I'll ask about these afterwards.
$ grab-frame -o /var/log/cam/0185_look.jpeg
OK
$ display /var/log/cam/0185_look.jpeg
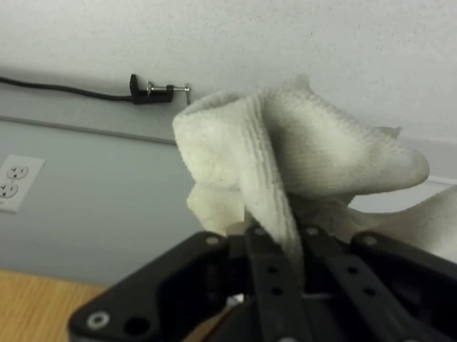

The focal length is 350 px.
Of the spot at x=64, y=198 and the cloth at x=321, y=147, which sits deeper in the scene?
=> The spot at x=64, y=198.
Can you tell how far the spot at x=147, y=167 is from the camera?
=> 64.8 cm.
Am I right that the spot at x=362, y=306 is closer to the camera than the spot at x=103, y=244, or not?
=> Yes.
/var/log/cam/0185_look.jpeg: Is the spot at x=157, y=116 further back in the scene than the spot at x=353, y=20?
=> Yes.
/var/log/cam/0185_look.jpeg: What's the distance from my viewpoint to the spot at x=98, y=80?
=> 69.3 cm.
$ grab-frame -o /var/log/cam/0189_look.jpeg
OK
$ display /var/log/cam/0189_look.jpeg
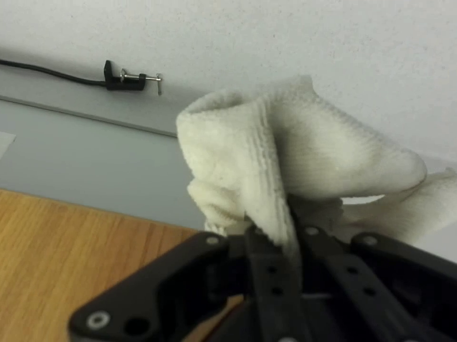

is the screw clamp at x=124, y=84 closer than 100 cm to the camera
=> Yes.
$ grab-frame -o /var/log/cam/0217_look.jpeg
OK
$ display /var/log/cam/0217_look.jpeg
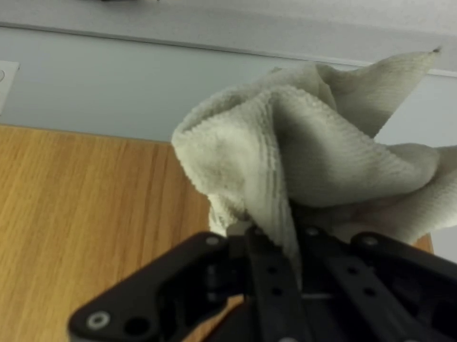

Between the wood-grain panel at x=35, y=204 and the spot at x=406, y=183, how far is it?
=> 17.1 cm.
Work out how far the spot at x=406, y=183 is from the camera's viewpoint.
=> 13.9 cm.
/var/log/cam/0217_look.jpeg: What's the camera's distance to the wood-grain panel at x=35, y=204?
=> 17.3 cm.
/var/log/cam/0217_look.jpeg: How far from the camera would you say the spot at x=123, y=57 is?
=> 66.8 cm.
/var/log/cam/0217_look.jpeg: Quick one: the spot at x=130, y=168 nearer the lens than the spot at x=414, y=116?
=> Yes.
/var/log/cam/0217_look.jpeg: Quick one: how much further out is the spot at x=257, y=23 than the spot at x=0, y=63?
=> 10.7 cm.
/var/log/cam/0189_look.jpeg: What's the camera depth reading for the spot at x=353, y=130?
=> 13.6 cm.
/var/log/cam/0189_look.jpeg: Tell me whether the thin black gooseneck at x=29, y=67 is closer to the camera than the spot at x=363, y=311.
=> No.
